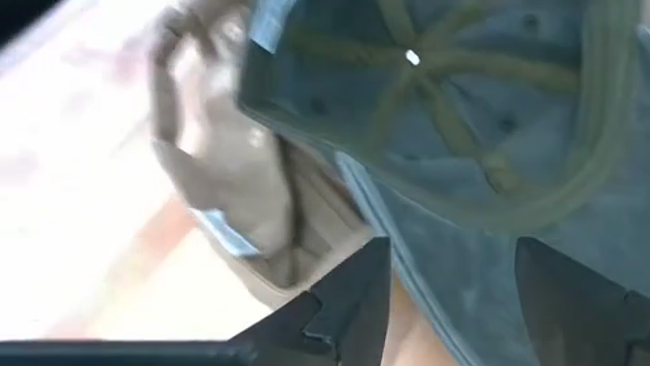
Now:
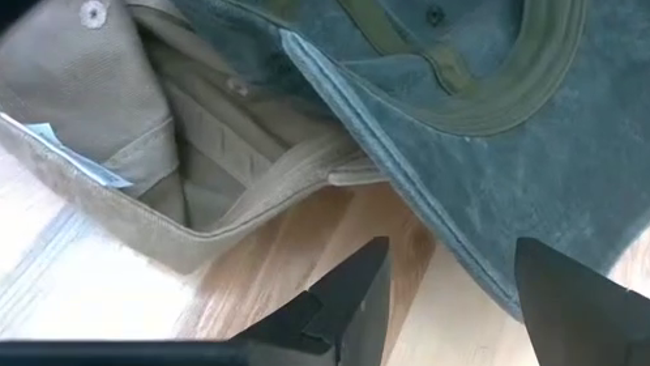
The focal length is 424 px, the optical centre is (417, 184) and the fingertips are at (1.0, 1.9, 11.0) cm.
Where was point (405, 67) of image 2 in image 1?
[456, 168]
